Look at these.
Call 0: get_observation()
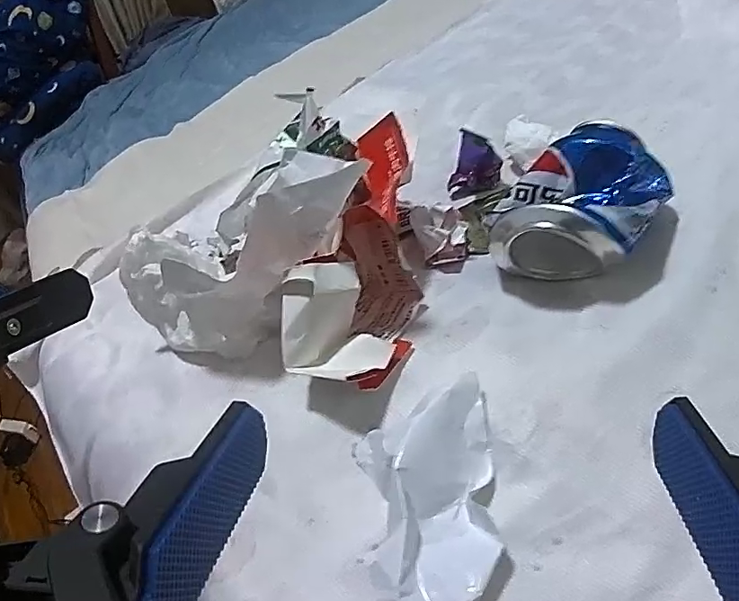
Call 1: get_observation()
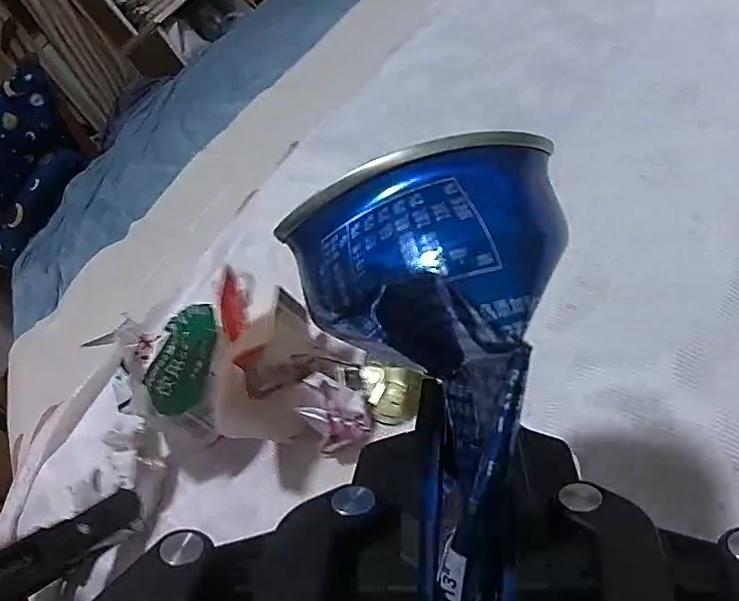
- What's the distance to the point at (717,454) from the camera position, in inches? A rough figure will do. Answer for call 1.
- 6 in.
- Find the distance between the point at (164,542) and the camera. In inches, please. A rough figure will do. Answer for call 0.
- 3 in.
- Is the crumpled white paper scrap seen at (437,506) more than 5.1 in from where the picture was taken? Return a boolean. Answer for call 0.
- True
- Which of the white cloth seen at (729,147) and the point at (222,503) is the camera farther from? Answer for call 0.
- The white cloth seen at (729,147).
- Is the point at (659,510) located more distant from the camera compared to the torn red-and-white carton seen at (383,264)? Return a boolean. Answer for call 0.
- False
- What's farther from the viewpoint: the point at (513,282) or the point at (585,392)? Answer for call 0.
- The point at (513,282).
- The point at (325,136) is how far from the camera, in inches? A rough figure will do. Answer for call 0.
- 11 in.
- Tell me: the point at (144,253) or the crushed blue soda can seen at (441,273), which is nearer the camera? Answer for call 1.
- The crushed blue soda can seen at (441,273).
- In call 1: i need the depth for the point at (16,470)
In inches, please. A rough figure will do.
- 17 in.
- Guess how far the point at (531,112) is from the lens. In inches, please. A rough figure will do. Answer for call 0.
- 17 in.
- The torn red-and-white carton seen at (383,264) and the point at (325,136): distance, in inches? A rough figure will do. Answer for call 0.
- 3 in.
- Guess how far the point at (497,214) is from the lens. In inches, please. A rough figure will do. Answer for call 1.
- 3 in.
